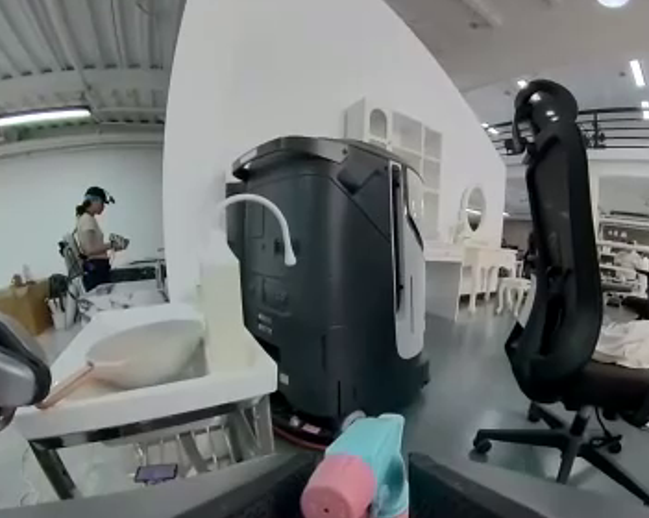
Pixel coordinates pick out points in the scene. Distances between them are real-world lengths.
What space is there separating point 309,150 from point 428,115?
2.493 meters

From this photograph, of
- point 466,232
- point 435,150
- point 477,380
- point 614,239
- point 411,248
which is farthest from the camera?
point 614,239

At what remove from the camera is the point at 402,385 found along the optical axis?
104.9 centimetres

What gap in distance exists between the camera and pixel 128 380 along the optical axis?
0.500 m

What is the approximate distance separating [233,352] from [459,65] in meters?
7.340

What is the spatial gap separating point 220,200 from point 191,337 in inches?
25.51

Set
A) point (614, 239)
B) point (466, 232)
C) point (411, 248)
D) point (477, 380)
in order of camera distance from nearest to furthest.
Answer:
1. point (411, 248)
2. point (477, 380)
3. point (466, 232)
4. point (614, 239)

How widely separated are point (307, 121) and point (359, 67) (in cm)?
80.5

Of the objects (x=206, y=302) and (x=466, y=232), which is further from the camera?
(x=466, y=232)

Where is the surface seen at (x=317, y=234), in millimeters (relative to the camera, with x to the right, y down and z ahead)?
(-23, -77, 874)

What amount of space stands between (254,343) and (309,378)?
0.358 m

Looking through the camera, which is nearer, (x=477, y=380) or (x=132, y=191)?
(x=477, y=380)

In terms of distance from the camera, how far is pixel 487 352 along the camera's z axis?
1690 mm

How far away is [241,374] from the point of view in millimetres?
477

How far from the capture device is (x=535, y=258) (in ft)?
2.263

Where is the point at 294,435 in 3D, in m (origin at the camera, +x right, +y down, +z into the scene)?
(-0.117, 0.607, 0.857)

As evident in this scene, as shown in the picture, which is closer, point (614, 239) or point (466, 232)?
point (466, 232)

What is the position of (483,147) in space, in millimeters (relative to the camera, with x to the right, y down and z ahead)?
(1998, -1531, 3288)

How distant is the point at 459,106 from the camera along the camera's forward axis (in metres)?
2.981

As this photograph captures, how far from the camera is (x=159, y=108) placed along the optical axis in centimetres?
338.5

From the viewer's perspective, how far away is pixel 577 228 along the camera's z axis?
0.473 meters

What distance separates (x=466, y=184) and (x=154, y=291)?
3260mm

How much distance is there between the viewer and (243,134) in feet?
5.727
